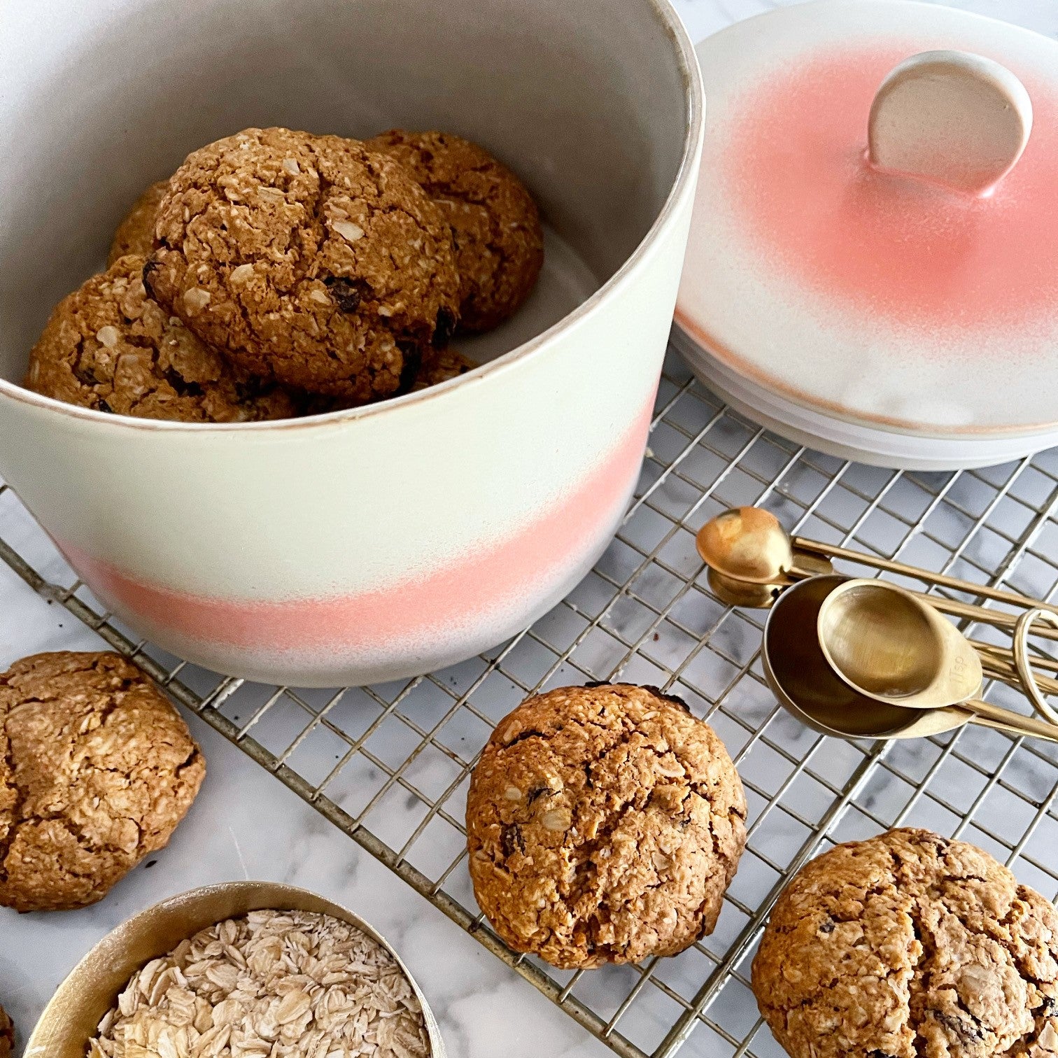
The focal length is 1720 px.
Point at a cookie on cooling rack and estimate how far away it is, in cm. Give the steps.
Pixel: (604, 826)
Edge pixels: (547, 961), (659, 692)
Apparent span = √((659 − 547)² + (961 − 692)²) = 291 px
True span ≈ 7.3 cm
Distance = focal length × true span ÷ apparent span = 1720 × 7.3 ÷ 291 = 43.1 cm
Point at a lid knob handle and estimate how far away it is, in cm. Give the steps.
Pixel: (950, 121)
Edge pixels: (870, 119), (1031, 123)
Apparent span = √((1031 − 870)² + (123 − 119)²) = 161 px
True span ≈ 4.5 cm
Distance = focal length × true span ÷ apparent span = 1720 × 4.5 ÷ 161 = 48.1 cm
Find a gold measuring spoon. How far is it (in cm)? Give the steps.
Pixel: (828, 689)
Edge pixels: (765, 625), (1019, 733)
Apparent span = √((1019 − 765)² + (733 − 625)²) = 276 px
True span ≈ 7.8 cm
Distance = focal length × true span ÷ apparent span = 1720 × 7.8 ÷ 276 = 48.6 cm
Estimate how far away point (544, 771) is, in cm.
43.2
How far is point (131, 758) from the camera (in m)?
0.46
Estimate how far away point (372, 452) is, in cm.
37.0
